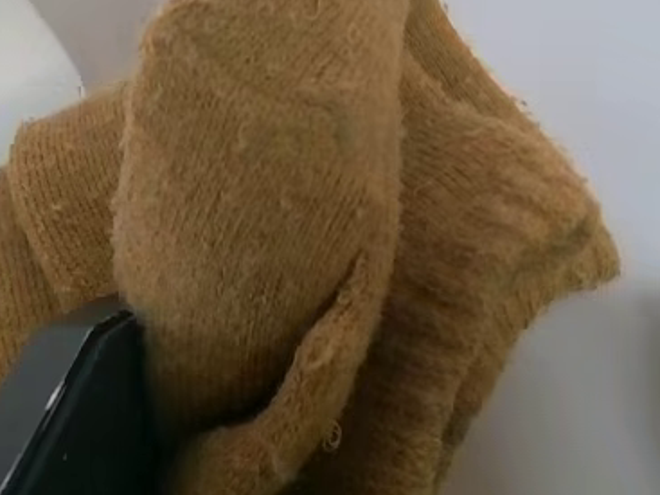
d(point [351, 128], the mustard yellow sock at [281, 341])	24 mm.
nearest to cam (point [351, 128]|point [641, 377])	Point [351, 128].
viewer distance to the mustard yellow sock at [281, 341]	76 mm.
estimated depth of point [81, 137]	102 mm.
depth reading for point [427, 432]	79 mm.
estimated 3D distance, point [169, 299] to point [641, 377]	65 mm.
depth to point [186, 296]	76 mm.
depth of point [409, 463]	77 mm.
